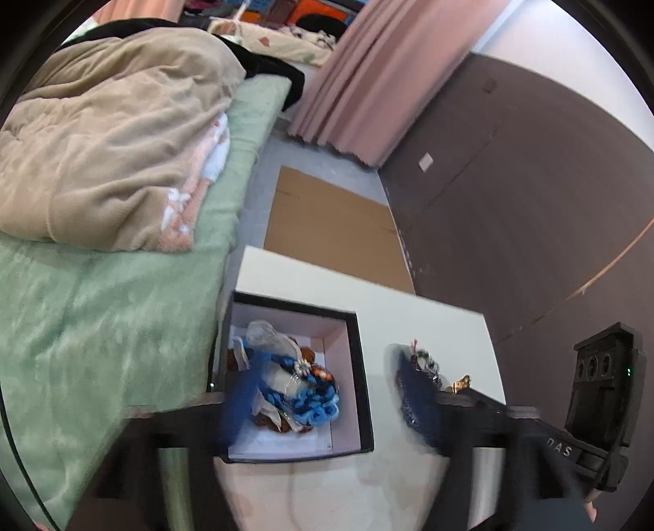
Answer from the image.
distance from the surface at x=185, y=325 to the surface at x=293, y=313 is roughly 0.101 m
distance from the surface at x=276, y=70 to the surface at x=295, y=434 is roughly 1.199 m
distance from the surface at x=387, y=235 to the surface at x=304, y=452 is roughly 1.196 m
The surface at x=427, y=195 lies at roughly 1.159 m from the camera.
